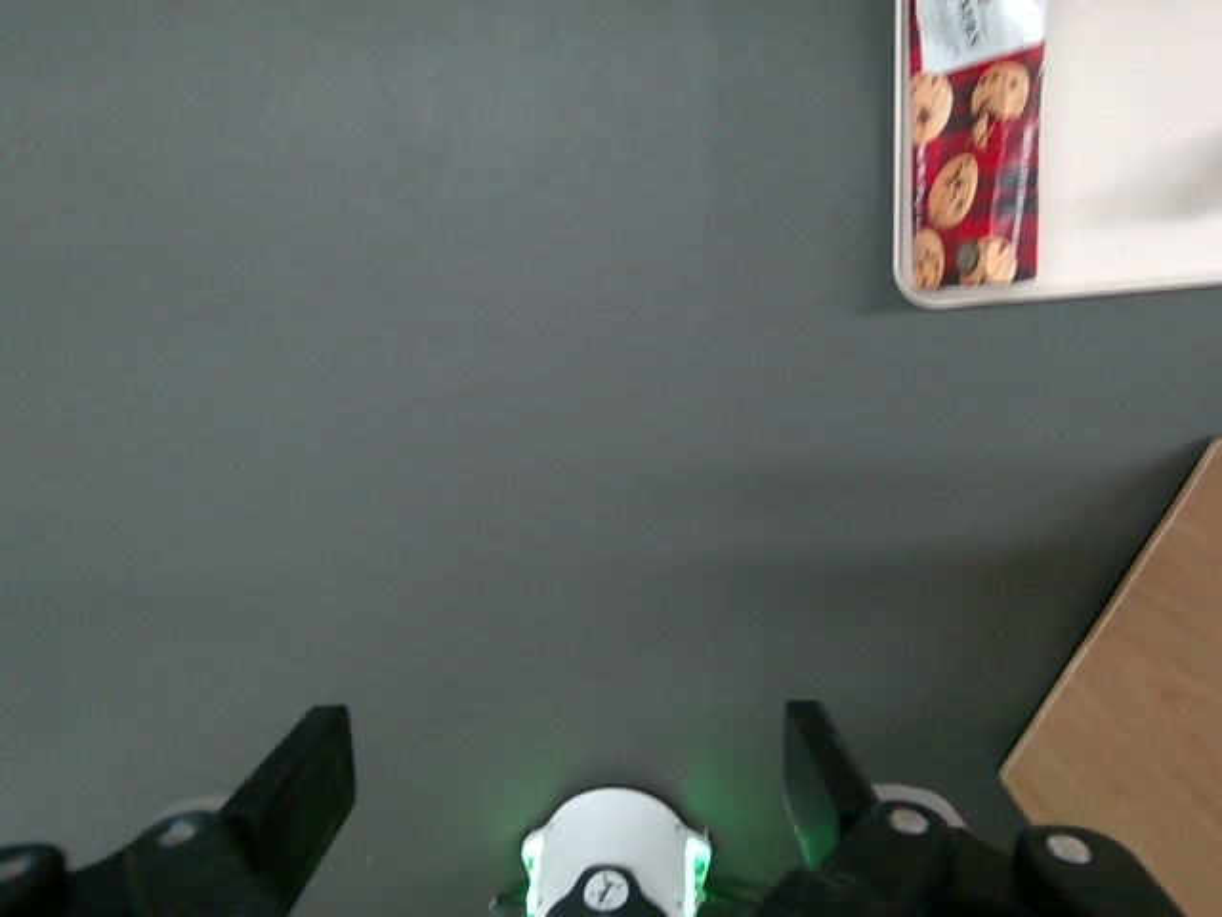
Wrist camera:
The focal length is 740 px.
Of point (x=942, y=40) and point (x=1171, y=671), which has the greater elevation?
point (x=1171, y=671)
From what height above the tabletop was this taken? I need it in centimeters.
~60.6 centimetres
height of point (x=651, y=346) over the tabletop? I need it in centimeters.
~0.0 centimetres
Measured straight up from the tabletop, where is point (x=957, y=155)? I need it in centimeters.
~4.4 centimetres
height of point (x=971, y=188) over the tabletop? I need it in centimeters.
~5.3 centimetres
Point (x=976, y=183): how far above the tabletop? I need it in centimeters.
~5.5 centimetres
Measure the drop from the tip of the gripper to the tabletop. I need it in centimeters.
~46.4 centimetres
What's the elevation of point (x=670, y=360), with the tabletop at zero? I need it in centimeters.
~0.0 centimetres
